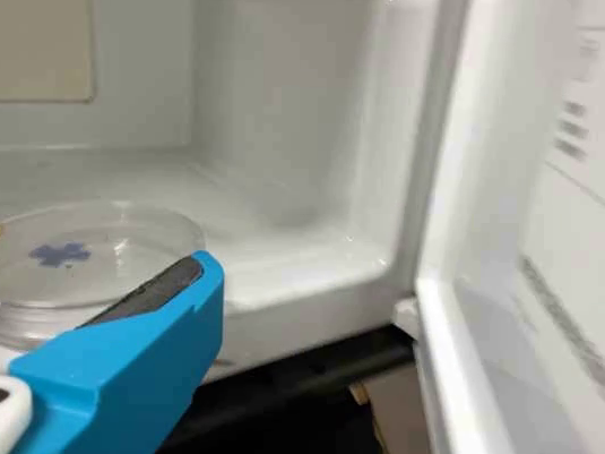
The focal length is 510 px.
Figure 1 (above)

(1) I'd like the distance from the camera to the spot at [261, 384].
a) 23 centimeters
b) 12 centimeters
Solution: a) 23 centimeters
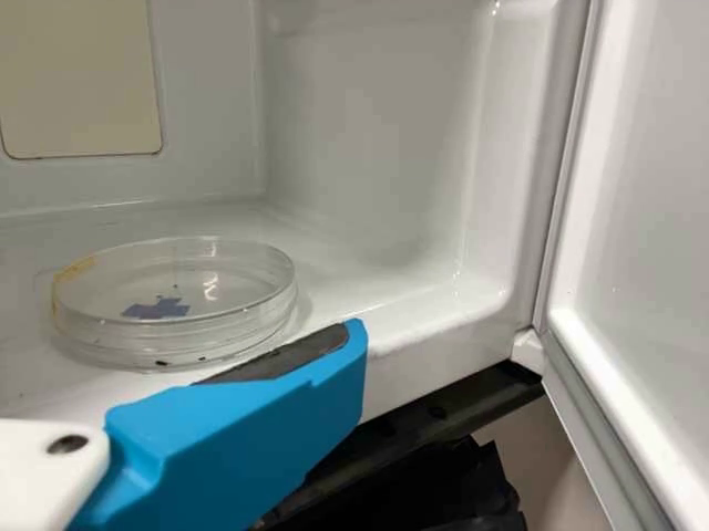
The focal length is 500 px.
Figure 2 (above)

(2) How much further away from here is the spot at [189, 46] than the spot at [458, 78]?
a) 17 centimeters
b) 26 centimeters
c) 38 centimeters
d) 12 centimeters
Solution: d) 12 centimeters
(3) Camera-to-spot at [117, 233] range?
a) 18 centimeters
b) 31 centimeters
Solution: b) 31 centimeters
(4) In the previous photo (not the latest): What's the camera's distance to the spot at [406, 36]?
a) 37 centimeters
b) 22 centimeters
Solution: b) 22 centimeters
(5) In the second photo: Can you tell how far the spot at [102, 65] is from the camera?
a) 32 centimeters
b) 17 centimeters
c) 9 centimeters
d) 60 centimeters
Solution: a) 32 centimeters
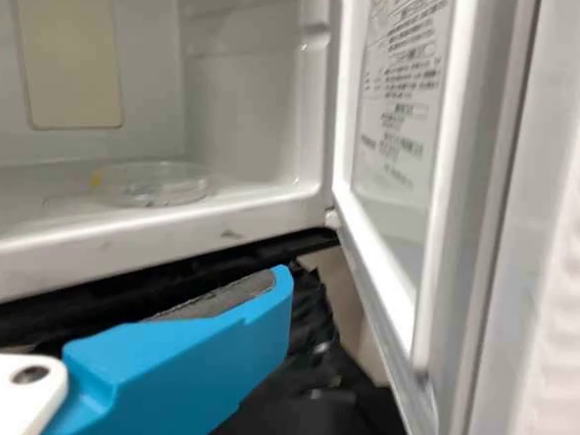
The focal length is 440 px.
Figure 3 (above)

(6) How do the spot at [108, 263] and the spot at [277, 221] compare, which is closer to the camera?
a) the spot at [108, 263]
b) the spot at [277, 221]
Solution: a) the spot at [108, 263]
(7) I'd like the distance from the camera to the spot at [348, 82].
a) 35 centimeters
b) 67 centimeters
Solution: a) 35 centimeters
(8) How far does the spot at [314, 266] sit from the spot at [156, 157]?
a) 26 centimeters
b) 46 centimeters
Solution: a) 26 centimeters
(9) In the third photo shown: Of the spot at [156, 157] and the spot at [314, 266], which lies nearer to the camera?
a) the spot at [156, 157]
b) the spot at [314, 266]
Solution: b) the spot at [314, 266]
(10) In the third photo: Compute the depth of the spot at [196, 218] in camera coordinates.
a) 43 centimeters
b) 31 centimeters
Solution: b) 31 centimeters
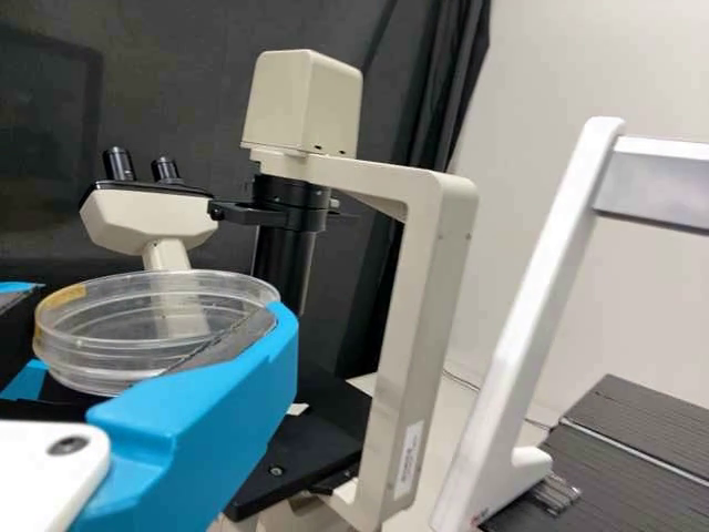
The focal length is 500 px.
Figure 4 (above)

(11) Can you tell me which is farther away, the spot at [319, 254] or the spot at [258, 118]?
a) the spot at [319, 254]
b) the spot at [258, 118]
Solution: a) the spot at [319, 254]
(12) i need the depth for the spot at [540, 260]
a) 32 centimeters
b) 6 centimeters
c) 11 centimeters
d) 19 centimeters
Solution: a) 32 centimeters
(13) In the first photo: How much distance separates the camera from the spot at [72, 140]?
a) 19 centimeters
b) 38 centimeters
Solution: b) 38 centimeters
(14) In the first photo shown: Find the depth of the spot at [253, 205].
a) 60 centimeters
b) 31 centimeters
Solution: b) 31 centimeters
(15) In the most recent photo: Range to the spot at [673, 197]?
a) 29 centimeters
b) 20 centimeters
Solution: a) 29 centimeters
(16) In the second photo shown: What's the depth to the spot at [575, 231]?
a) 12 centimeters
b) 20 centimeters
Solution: b) 20 centimeters
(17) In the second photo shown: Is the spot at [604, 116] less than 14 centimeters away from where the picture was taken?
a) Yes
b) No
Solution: b) No
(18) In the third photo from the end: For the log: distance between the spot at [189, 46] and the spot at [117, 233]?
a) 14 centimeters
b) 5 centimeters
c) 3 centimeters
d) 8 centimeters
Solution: a) 14 centimeters
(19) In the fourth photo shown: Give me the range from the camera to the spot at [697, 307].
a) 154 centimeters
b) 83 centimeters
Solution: b) 83 centimeters
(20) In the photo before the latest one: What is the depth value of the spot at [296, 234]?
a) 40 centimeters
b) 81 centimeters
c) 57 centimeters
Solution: a) 40 centimeters
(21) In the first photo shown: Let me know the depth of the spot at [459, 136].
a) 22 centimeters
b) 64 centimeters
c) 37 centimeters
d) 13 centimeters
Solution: a) 22 centimeters
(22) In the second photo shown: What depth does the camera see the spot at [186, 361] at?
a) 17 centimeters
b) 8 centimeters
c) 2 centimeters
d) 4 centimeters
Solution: a) 17 centimeters
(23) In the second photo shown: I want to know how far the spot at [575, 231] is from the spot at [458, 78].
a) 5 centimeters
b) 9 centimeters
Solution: b) 9 centimeters
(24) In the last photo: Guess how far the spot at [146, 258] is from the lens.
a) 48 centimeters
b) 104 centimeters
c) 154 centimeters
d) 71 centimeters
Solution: a) 48 centimeters
